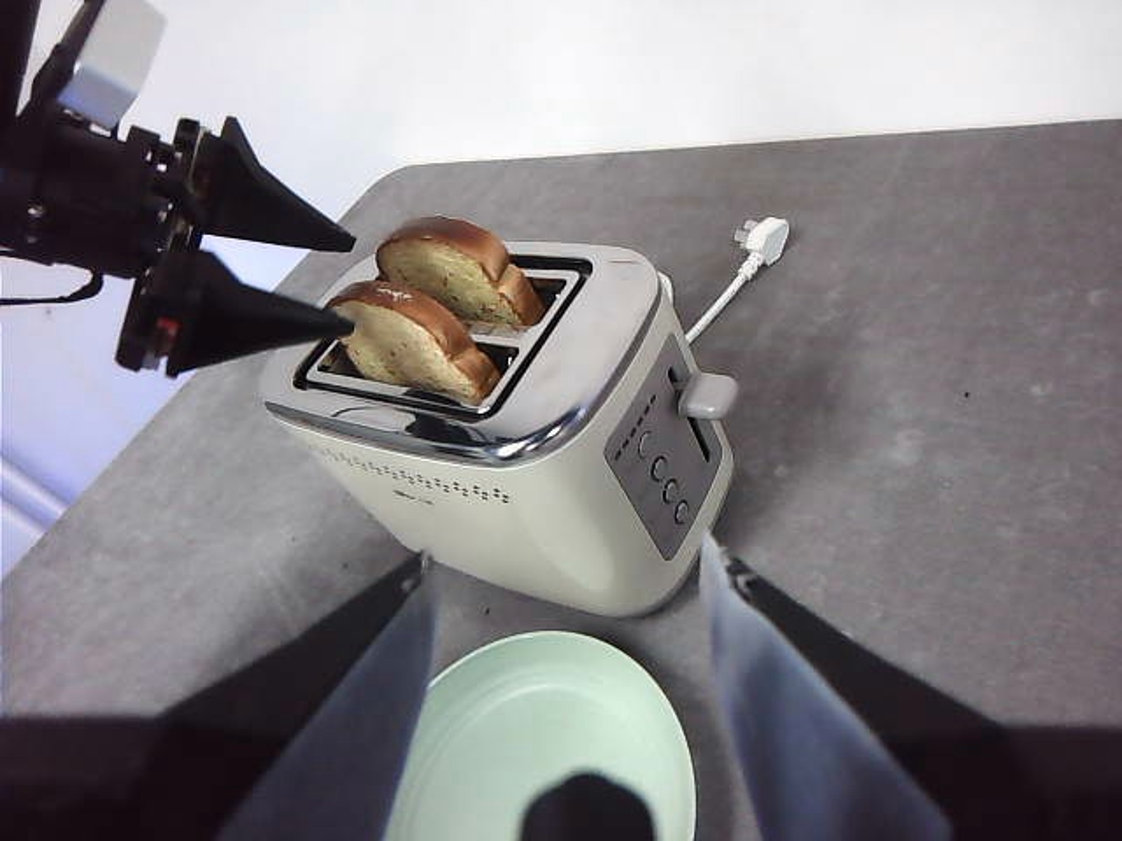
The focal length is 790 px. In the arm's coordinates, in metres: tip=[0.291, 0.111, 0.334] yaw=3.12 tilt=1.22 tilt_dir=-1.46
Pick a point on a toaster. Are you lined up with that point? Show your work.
Toaster: at (526, 449)
Spot straight below the gripper: below the picture
Error right in the picture: about -0.073 m
Error up in the picture: about 0.188 m
Picture right, in the arm's axes = (cos(yaw), sin(yaw)) = (cos(3.12), sin(3.12)) = (-1.000, 0.022)
Picture up, in the arm's axes = (-sin(yaw), cos(yaw)) = (-0.022, -1.000)
Move = error right * picture right + error up * picture up = -0.073 * (-1.000, 0.022) + 0.188 * (-0.022, -1.000) = (0.069, -0.190) m
Goal = tip + move = (0.291, 0.111) + (0.069, -0.190) = (0.360, -0.079) m
Length of the move = sqrt(0.069^2 + (-0.190)^2) = 0.202 m
Lined up (within 0.02 m)? 0.202 >= 0.02, so no
